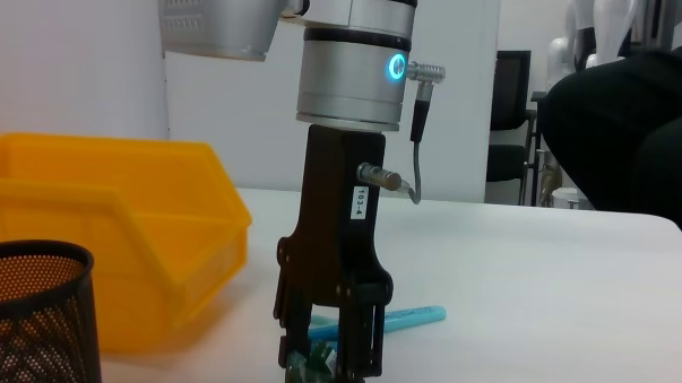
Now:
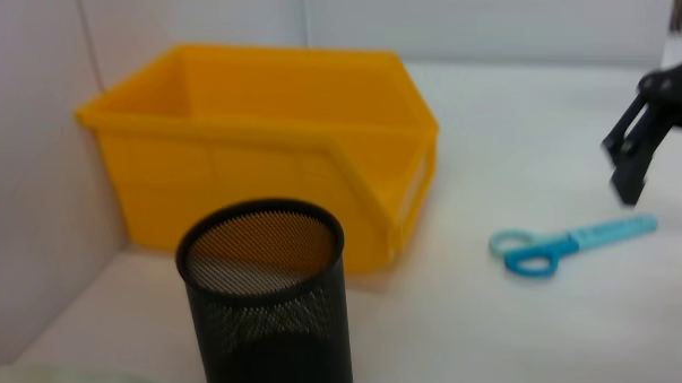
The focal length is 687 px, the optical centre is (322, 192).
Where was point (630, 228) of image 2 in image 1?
[420, 317]
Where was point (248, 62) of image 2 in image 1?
[72, 151]
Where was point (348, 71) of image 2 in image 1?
[167, 162]
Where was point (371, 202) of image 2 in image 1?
[154, 264]
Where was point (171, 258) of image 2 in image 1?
out of view
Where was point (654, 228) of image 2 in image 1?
[443, 319]
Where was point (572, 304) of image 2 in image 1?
hidden
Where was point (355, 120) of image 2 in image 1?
[173, 210]
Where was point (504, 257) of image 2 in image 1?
hidden
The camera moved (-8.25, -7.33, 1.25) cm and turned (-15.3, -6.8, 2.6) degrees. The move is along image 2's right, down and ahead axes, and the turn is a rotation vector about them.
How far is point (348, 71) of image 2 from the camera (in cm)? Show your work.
Match in image 1: (167, 162)
Lens distortion: small
Corrected for the turn = (167, 162) rotated by (15.3, 6.8, -2.6) degrees = (241, -21)
Disparity in x = 241 - 348 = -107 px
Pixels from centre = 241 - 322 = -81 px
Depth = (focal length × move right - pixels from centre × move ahead) / disparity = (687 × (-8.25) - (-81) × 1.25) / (-107) = (-5667.75 - (-101.25)) / (-107) = -5566.5 / (-107) = 52.0 cm
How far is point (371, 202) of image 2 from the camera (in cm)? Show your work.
Match in image 1: (154, 264)
Lens distortion: small
Corrected for the turn = (154, 264) rotated by (15.3, 6.8, -2.6) degrees = (237, 85)
Disparity in x = 237 - 371 = -134 px
Pixels from centre = 237 - 322 = -85 px
Depth = (focal length × move right - pixels from centre × move ahead) / disparity = (687 × (-8.25) - (-85) × 1.25) / (-134) = (-5667.75 - (-106.25)) / (-134) = -5561.5 / (-134) = 41.5 cm
